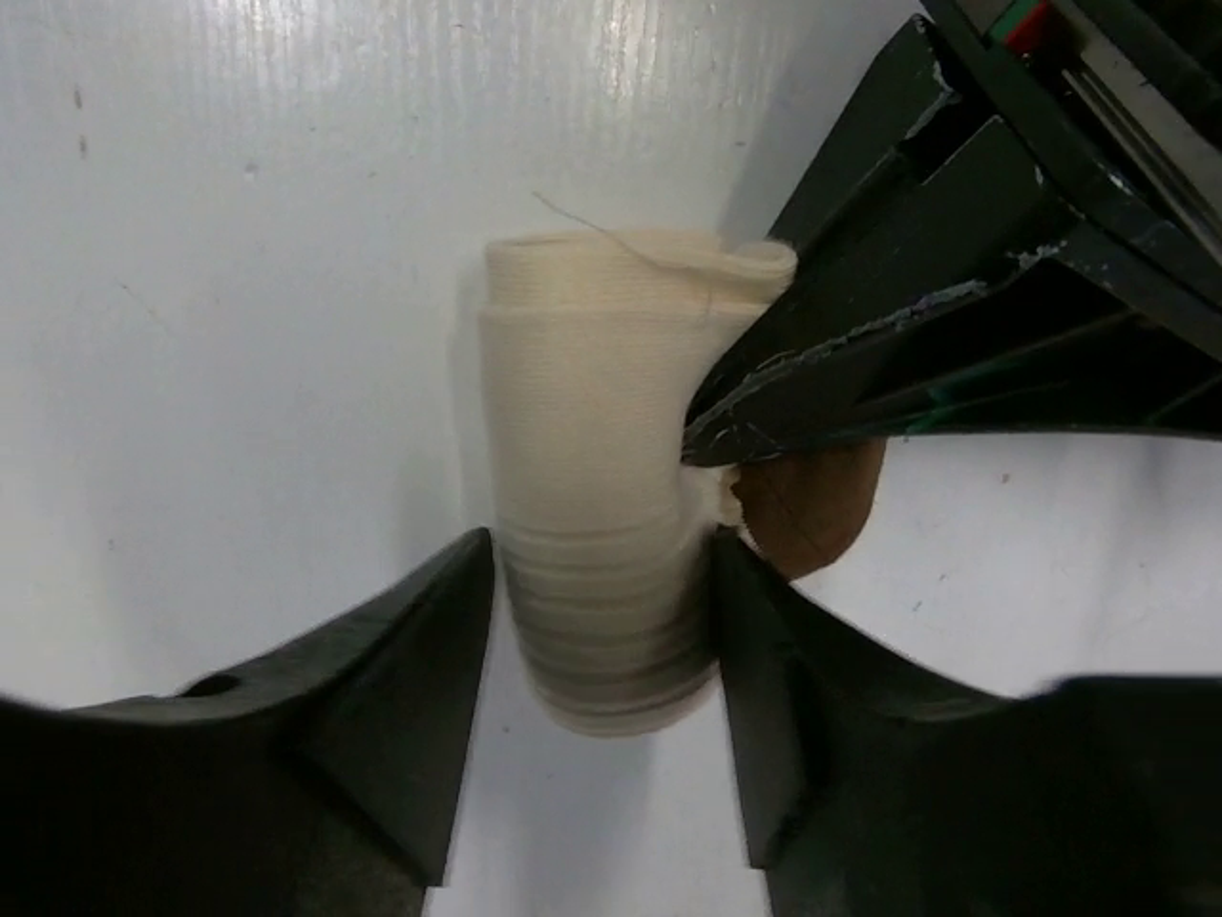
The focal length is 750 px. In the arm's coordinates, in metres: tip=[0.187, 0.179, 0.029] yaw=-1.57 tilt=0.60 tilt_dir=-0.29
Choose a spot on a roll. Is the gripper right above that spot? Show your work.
Roll: pixel (602, 593)
Spot straight below the gripper: (599, 547)
Offset right in the image ≈ -0.002 m
Offset up in the image ≈ -0.002 m
Image right, in the arm's axes = (cos(yaw), sin(yaw)) = (cos(-1.57), sin(-1.57)) = (0.001, -1.000)
Image up, in the arm's axes = (-sin(yaw), cos(yaw)) = (1.000, 0.001)
Move = offset right × image right + offset up × image up = -0.002 × (0.001, -1.000) + (-0.002) × (1.000, 0.001) = (-0.002, 0.002) m
Goal = tip + move = (0.187, 0.179) + (-0.002, 0.002) = (0.185, 0.181) m
Length of the move = √((-0.002)² + 0.002²) = 0.003 m
Lined up (within 0.02 m)? 0.003 < 0.02, so yes
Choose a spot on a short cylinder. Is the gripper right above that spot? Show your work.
Short cylinder: pixel (592, 421)
Spot straight below the gripper: (599, 547)
Offset right in the image ≈ -0.003 m
Offset up in the image ≈ 0.030 m
Image right, in the arm's axes = (cos(yaw), sin(yaw)) = (cos(-1.57), sin(-1.57)) = (0.001, -1.000)
Image up, in the arm's axes = (-sin(yaw), cos(yaw)) = (1.000, 0.001)
Move = offset right × image right + offset up × image up = -0.003 × (0.001, -1.000) + 0.030 × (1.000, 0.001) = (0.030, 0.003) m
Goal = tip + move = (0.187, 0.179) + (0.030, 0.003) = (0.217, 0.182) m
Length of the move = √(0.030² + 0.003²) = 0.030 m
Lined up (within 0.02 m)? 0.030 ≥ 0.02, so no
